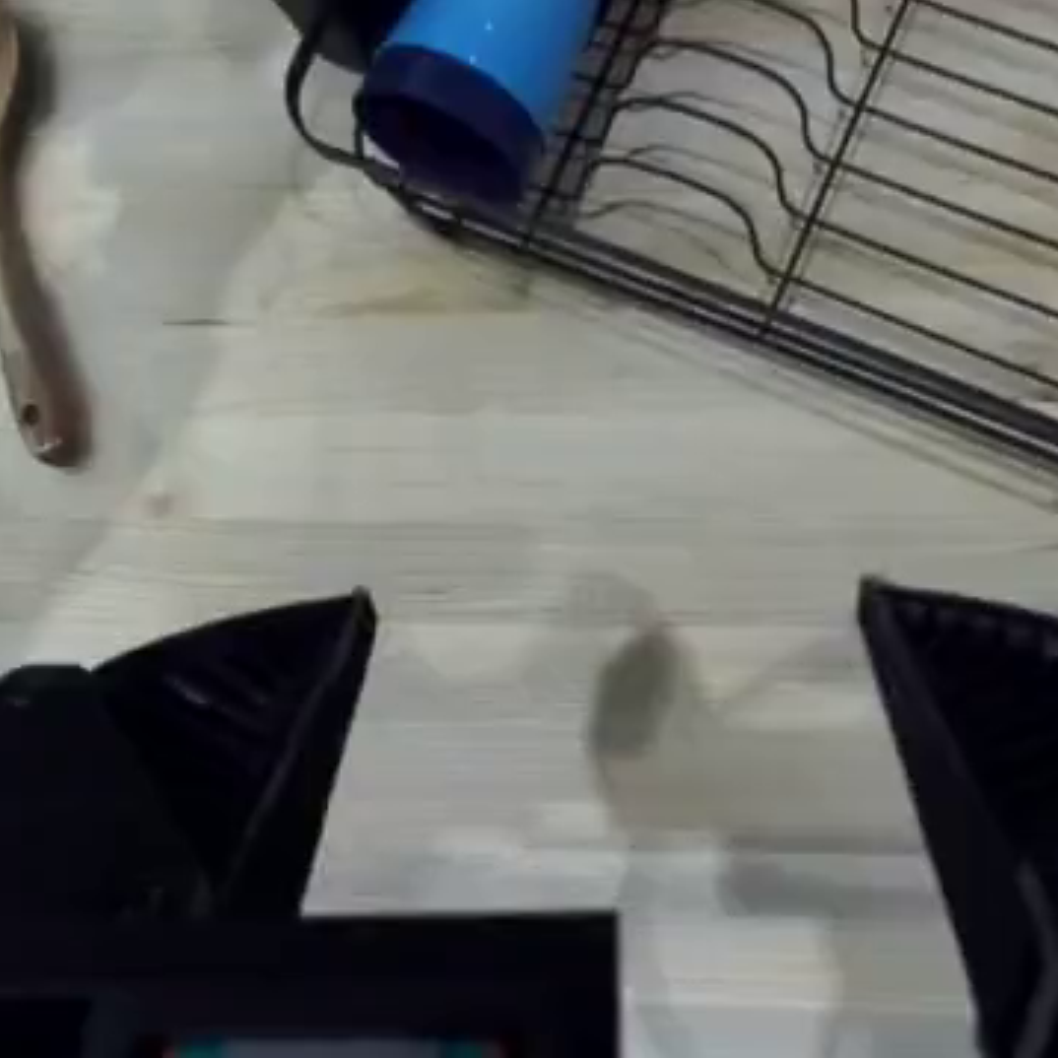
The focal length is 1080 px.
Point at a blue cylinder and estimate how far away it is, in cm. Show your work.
Pixel: (471, 81)
Edge pixels: (380, 43), (560, 109)
Size in the image = sqrt((560 - 380)^2 + (109 - 43)^2) = 192 px
Real size ≈ 7.2 cm
Depth = focal length * real size / size in the image = 1080 * 7.2 / 192 = 40.5 cm
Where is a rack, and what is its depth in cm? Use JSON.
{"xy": [1032, 234], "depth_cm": 45.5}
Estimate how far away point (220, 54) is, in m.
0.517
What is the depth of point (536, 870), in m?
0.437
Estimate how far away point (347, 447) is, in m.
0.477
